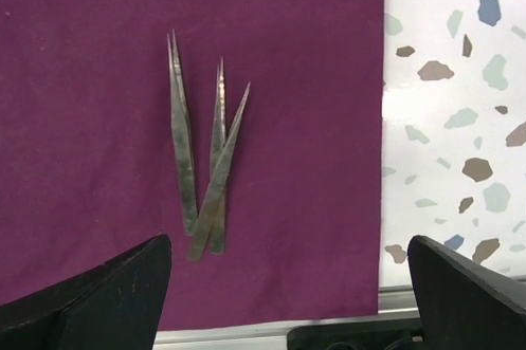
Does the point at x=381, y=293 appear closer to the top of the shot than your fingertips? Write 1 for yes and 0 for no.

0.

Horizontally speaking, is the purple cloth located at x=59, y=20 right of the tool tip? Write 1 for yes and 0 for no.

0

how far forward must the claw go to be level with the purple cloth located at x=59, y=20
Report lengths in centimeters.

Approximately 13.6 centimeters.

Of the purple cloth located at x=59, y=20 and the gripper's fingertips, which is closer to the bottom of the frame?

The gripper's fingertips.

